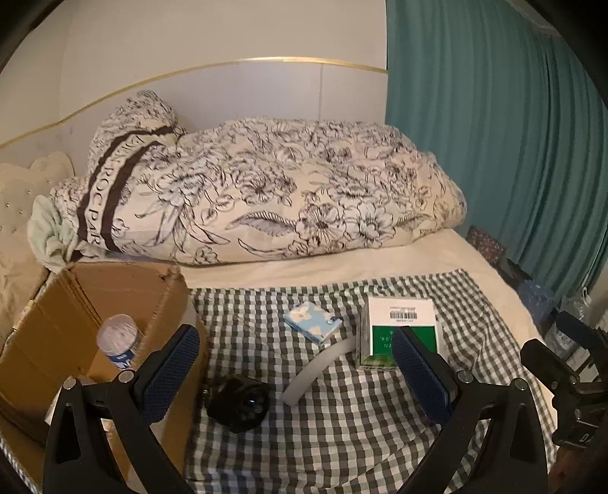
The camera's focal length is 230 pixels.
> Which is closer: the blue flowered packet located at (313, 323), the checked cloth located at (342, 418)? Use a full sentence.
Of the two, the blue flowered packet located at (313, 323) and the checked cloth located at (342, 418), the one nearest the camera is the checked cloth.
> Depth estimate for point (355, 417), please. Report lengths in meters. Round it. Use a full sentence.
The camera sees point (355, 417) at a depth of 0.23 m.
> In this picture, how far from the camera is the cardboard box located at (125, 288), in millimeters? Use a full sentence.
The cardboard box located at (125, 288) sits 247 mm from the camera.
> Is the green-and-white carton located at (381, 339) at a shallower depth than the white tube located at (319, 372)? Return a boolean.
True
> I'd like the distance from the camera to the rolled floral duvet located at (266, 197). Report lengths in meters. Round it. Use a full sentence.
From the viewpoint of this photo, the rolled floral duvet located at (266, 197) is 0.45 m away.
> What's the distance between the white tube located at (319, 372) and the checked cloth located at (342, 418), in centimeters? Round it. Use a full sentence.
The real-world distance between the white tube located at (319, 372) and the checked cloth located at (342, 418) is approximately 7 cm.
